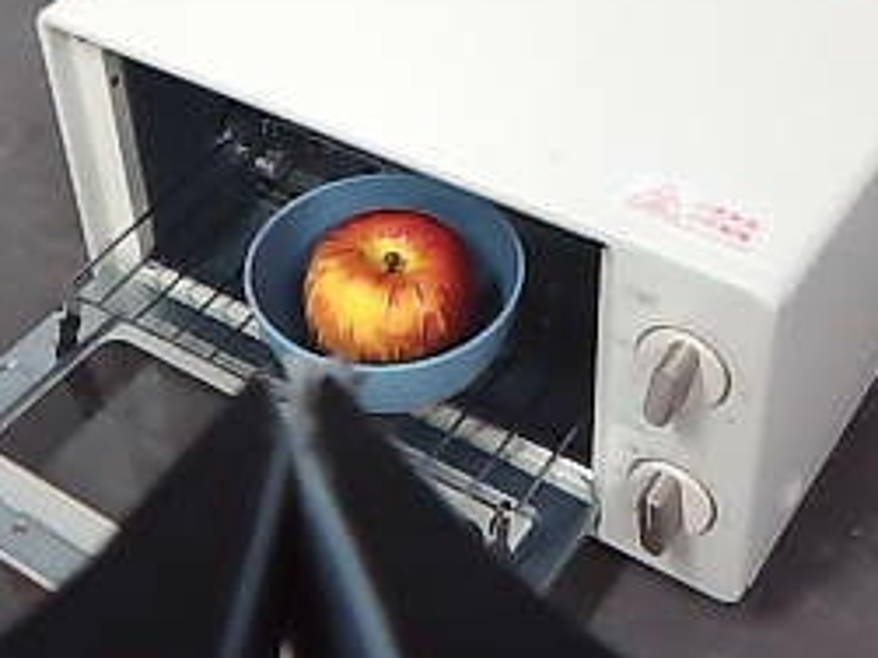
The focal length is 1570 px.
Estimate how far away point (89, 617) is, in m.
0.088
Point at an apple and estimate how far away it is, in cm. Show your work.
Position in the image: (386, 285)
Edge pixels: (302, 287), (473, 287)
Span in pixels = 473 - 302 = 171 px
Actual span ~ 7.1 cm
Depth = focal length * actual span / span in pixels = 1570 * 7.1 / 171 = 65.2 cm
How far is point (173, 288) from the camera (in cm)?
80.3
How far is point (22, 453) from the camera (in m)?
0.779
